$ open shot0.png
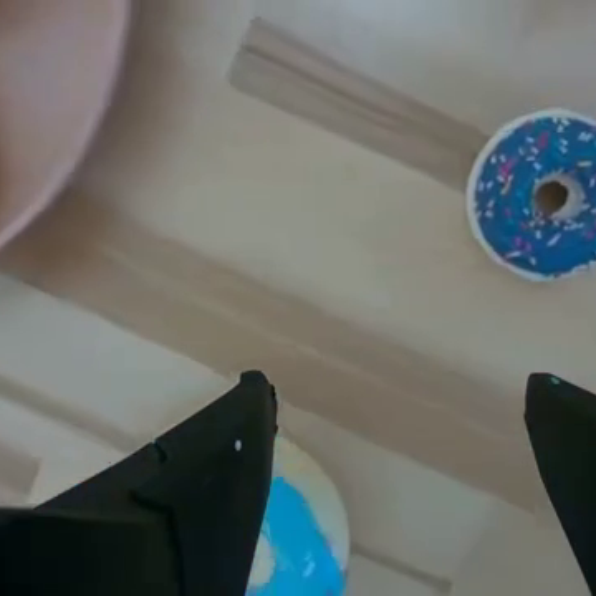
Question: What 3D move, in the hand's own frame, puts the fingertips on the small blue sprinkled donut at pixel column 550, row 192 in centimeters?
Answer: right: 4.6 / up: 3.1 / forward: 6.1

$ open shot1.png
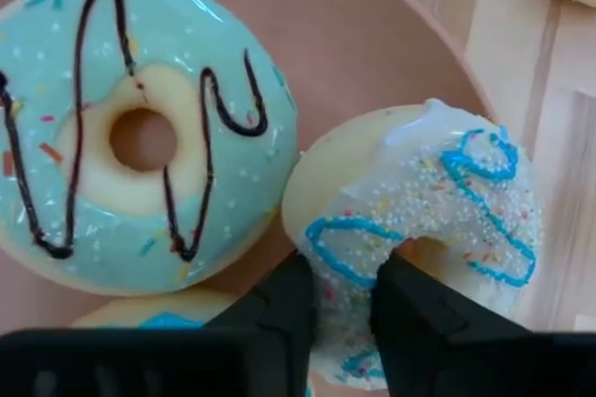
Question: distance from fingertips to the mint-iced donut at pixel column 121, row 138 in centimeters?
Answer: 7.4

